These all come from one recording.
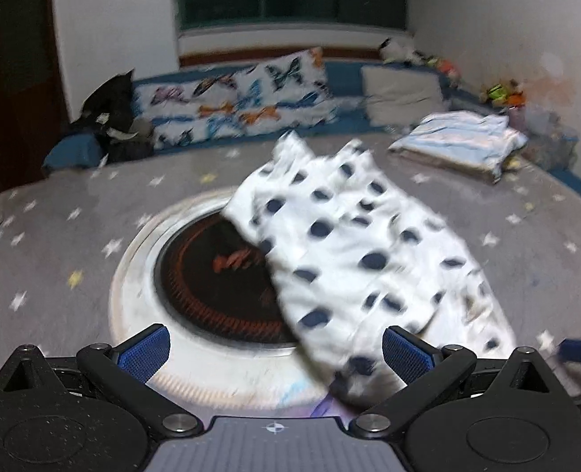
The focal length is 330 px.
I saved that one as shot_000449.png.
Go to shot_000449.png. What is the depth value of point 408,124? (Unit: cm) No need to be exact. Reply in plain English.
Looks like 191 cm.
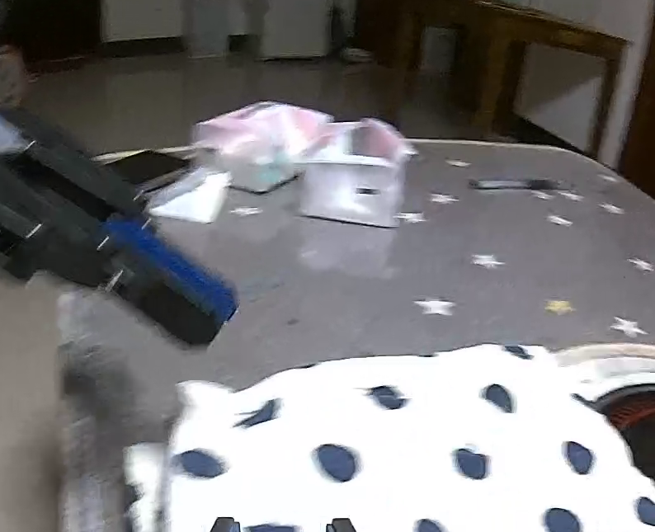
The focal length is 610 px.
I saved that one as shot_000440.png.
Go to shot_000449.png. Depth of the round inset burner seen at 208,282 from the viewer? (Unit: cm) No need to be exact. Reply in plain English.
Close to 30 cm.
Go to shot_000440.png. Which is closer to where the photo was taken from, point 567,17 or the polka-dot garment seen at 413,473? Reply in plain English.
The polka-dot garment seen at 413,473, I think.
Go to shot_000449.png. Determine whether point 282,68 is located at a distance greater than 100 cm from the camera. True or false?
True.
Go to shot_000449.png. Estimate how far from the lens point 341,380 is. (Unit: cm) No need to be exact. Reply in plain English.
The depth is 19 cm.
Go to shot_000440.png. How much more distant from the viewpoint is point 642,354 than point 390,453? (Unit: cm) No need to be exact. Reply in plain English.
Approximately 17 cm.
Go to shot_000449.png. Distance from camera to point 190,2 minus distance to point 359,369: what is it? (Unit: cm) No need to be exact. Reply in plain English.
It's 196 cm deeper.
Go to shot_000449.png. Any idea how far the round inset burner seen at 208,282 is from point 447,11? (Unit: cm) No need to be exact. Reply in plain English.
Roughly 286 cm in a straight line.
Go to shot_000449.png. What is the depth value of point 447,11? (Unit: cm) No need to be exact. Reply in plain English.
200 cm from the camera.
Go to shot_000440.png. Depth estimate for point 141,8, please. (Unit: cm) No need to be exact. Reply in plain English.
Close to 457 cm.
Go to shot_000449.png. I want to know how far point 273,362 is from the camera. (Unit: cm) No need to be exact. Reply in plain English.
Roughly 22 cm.
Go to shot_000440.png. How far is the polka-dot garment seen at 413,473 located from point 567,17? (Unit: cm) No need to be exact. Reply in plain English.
Approximately 333 cm.
